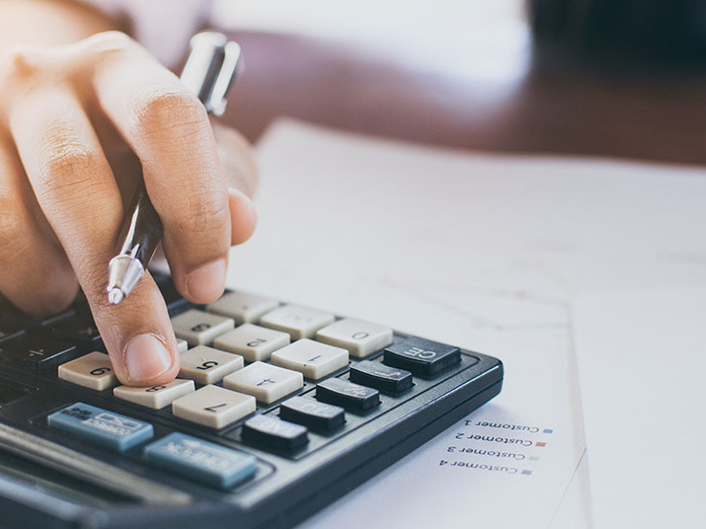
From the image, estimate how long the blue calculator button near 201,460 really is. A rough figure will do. 2 centimeters.
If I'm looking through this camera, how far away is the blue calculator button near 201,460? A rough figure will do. 26 centimeters.
